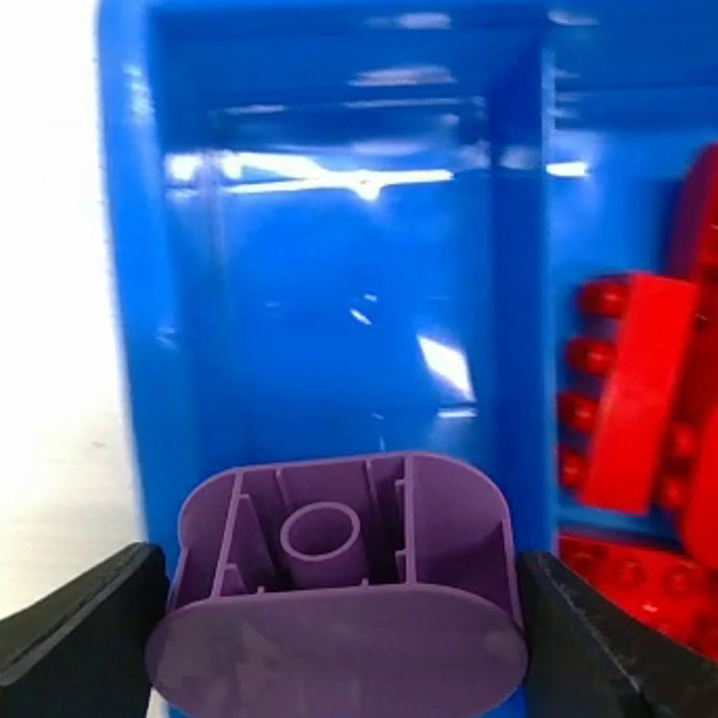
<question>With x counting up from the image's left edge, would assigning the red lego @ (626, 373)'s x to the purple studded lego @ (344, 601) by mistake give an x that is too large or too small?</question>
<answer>Too large.</answer>
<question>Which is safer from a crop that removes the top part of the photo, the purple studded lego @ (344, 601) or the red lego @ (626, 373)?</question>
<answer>The purple studded lego.</answer>
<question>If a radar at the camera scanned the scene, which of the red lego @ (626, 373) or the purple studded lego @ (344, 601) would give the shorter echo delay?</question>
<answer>The purple studded lego.</answer>
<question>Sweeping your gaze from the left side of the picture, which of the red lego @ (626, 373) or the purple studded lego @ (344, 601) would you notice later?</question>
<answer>The red lego.</answer>
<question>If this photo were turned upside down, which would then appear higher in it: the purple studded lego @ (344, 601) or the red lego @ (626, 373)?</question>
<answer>The purple studded lego.</answer>
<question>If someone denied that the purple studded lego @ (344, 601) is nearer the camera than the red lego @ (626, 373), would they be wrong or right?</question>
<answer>Wrong.</answer>
